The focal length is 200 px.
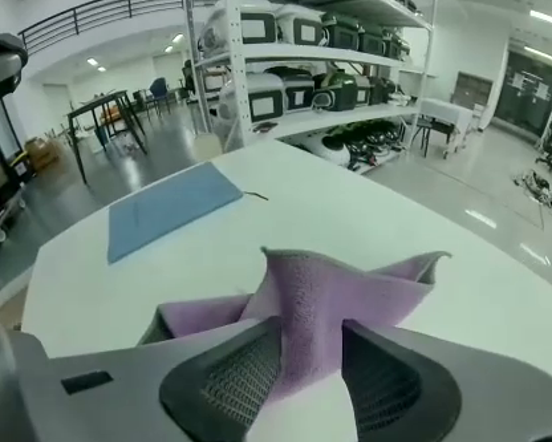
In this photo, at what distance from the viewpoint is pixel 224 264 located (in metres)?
0.223

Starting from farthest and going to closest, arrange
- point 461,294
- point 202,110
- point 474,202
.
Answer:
point 474,202, point 202,110, point 461,294

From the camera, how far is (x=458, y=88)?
2.996 metres

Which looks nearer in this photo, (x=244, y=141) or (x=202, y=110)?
(x=244, y=141)

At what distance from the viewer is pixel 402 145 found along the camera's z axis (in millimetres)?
1849

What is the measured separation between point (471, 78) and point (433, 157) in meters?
3.461

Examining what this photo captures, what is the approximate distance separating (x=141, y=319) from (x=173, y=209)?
17.3 centimetres

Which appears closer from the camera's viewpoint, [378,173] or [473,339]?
[473,339]

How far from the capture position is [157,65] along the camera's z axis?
4.280m

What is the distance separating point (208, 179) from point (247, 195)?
0.093 metres

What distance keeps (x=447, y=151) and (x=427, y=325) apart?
2939mm

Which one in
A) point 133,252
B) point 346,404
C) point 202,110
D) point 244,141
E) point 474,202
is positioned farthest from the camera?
point 474,202

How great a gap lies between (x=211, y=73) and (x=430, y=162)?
5277 mm

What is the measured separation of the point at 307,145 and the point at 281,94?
1.631 feet

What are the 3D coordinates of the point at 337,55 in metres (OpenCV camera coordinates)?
(0.293, -0.886, 0.848)

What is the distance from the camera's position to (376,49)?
3.564ft

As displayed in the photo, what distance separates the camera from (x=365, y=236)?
226 millimetres

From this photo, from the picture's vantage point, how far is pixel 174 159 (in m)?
1.791

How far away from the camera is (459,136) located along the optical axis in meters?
1.840

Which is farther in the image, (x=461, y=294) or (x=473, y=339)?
(x=461, y=294)

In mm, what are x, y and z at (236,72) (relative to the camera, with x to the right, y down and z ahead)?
(-170, -574, 683)

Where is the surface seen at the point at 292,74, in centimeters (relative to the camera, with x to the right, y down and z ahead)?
(7.1, -87.2, 104.3)

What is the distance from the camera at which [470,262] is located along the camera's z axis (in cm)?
16.9
